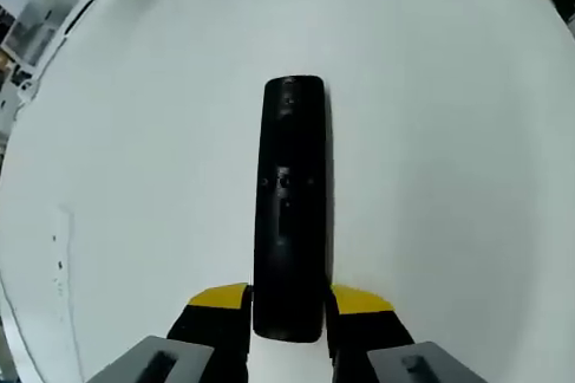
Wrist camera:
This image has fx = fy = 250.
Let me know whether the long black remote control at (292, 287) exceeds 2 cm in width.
Yes
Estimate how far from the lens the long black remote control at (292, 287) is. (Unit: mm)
103 mm
